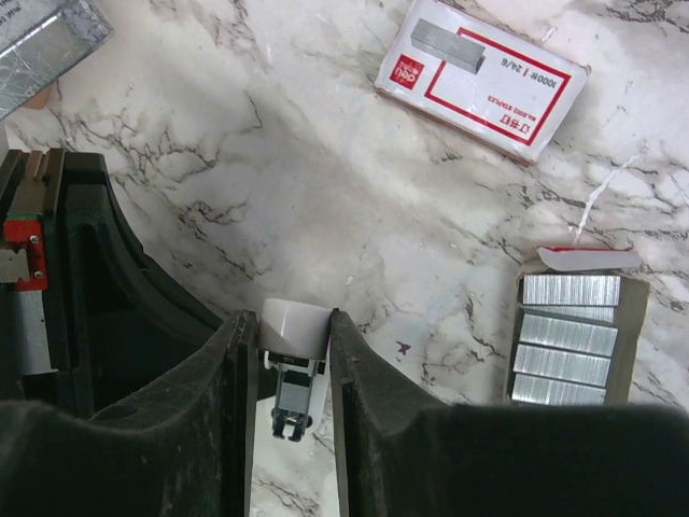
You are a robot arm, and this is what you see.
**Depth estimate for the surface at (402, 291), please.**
Roughly 20.7 cm.

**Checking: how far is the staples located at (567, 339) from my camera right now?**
Roughly 19.1 cm.

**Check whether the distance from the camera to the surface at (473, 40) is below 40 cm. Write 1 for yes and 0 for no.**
1

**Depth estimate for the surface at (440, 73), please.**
Roughly 17.6 cm.

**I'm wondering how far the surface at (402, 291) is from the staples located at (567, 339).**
Roughly 6.8 cm.

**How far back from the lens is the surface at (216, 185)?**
Roughly 21.5 cm.

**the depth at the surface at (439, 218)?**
Roughly 20.0 cm.

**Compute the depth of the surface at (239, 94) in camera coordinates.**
Roughly 20.6 cm.

